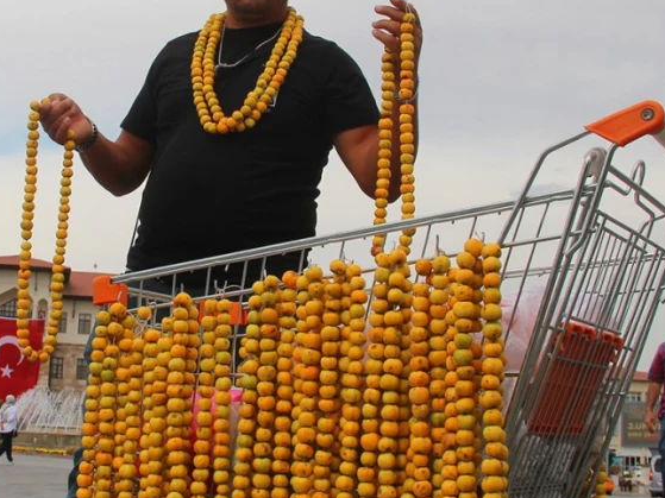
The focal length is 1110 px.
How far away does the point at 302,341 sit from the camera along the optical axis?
2644mm

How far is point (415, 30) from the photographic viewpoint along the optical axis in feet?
11.2

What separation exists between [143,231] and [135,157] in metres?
0.40

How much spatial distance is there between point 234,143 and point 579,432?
4.32 ft

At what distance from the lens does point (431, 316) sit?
248 centimetres

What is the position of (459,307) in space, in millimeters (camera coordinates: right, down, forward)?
(273, 126, 2427)

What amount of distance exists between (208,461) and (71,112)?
124cm

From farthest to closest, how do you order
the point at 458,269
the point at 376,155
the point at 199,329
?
the point at 376,155
the point at 199,329
the point at 458,269

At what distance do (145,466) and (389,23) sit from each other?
59.8 inches

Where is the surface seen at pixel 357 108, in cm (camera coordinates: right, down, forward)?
(8, -44, 350)

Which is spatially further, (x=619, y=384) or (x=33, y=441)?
(x=33, y=441)

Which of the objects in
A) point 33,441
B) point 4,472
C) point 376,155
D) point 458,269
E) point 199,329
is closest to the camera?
point 458,269

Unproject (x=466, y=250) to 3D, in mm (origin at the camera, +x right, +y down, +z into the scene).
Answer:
(290, 3, 2440)

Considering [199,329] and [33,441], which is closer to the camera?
[199,329]

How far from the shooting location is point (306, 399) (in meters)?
2.59

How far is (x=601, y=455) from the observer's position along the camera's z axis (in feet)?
9.84

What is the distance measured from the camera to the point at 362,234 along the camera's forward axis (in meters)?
2.74

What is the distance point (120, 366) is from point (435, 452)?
94cm

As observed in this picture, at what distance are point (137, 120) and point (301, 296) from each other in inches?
55.8

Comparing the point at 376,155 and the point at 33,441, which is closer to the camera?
the point at 376,155

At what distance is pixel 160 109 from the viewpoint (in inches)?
144

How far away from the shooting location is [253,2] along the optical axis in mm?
3537

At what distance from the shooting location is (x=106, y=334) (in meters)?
2.95
